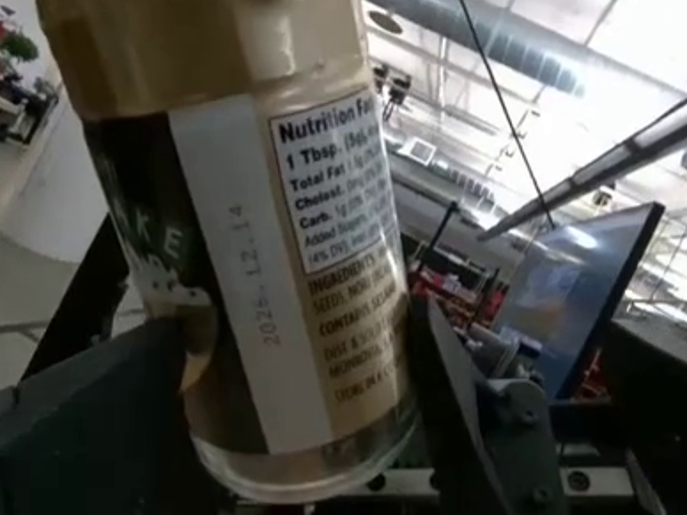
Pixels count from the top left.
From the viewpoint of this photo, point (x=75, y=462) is 7.3 centimetres away.
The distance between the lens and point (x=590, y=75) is 318.6 centimetres.
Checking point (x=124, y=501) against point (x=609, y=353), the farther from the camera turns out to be point (x=609, y=353).
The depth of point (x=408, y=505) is 18.1 centimetres.
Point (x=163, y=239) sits 9.8 centimetres from the camera.
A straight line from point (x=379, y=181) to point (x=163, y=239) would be 4.0 centimetres long.
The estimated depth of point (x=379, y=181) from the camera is 10.8 centimetres.
